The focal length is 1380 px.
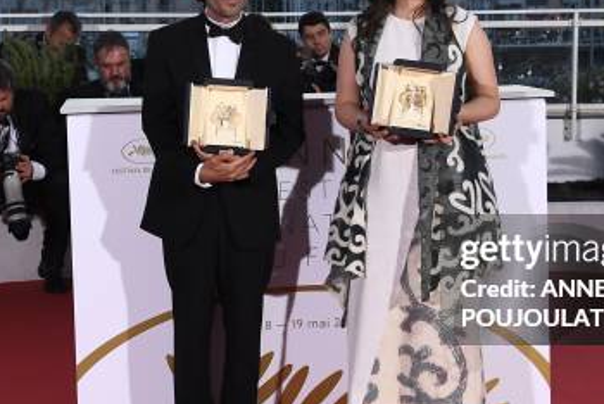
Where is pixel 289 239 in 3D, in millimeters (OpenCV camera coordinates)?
(-43, 124, 4611)

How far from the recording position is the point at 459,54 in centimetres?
421

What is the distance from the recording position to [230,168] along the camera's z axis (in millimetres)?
4011

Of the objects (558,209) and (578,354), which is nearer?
(578,354)

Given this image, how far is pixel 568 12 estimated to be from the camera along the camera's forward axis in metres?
10.2

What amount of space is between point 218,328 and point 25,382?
1507 mm

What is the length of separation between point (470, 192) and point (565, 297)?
3331 millimetres

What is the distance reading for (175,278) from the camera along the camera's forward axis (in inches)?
167

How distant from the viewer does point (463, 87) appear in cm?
421

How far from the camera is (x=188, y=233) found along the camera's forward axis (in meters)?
4.16

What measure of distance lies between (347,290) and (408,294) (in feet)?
0.66

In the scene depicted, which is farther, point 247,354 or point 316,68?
point 316,68

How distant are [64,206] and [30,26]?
2.01m

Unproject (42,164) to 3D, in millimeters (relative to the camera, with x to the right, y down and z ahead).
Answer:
(-1420, -204, 7585)

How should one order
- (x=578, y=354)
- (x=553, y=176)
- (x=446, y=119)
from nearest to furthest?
(x=446, y=119), (x=578, y=354), (x=553, y=176)

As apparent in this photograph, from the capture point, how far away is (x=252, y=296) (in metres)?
4.26

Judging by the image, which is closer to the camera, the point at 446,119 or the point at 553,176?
the point at 446,119

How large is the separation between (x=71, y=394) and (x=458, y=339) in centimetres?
195

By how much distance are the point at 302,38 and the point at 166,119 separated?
453 cm

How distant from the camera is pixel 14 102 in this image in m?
7.50

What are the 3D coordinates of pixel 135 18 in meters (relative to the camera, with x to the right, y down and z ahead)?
(-1.23, -1.36, 10.20)

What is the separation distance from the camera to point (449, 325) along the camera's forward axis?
428 cm

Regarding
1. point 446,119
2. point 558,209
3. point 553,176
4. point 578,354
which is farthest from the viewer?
point 553,176
